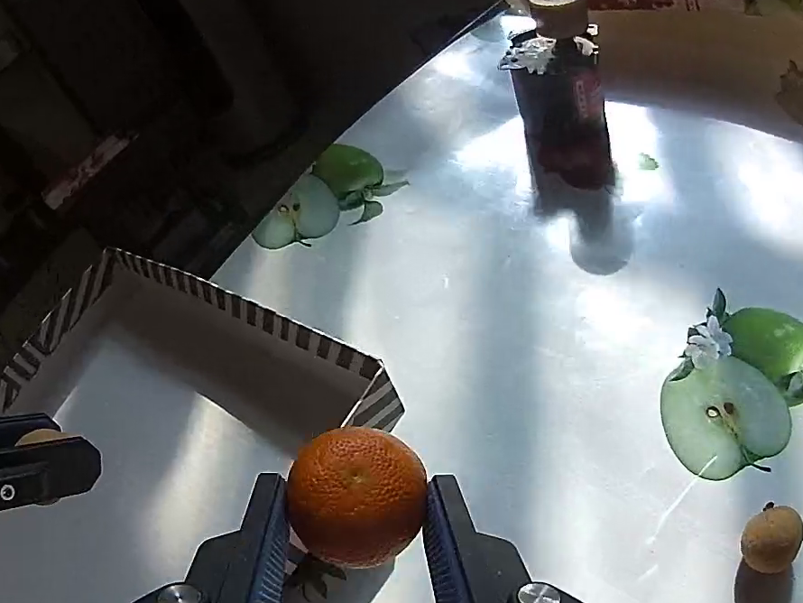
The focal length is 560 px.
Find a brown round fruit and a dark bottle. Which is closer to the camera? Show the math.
Brown round fruit: at (353, 486), depth: about 11.1 cm
Dark bottle: at (554, 62), depth: about 27.5 cm
Comparison: 11.1 < 27.5
Closer to the camera: brown round fruit
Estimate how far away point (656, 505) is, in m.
0.181
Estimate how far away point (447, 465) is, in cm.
22.5
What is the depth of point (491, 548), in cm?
9.2
